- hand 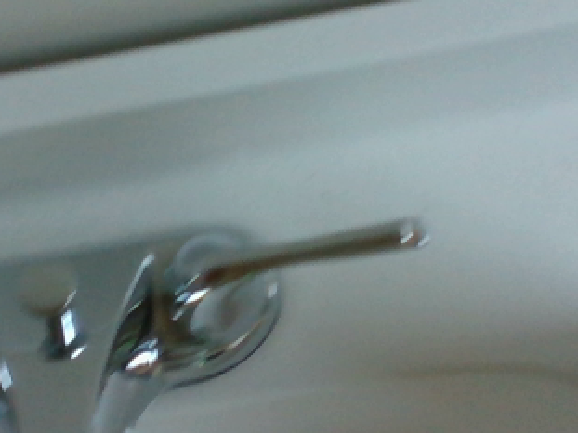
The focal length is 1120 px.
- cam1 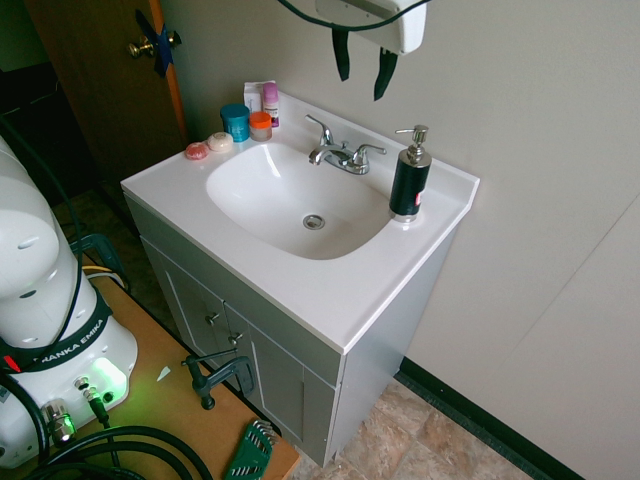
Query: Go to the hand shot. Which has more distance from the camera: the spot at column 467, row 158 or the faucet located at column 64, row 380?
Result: the spot at column 467, row 158
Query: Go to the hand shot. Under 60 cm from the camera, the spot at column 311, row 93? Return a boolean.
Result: true
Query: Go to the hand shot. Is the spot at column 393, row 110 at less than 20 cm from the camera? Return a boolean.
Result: false
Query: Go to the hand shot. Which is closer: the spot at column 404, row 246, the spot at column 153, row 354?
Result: the spot at column 404, row 246
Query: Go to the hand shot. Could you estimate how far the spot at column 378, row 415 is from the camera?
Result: 38.3 cm
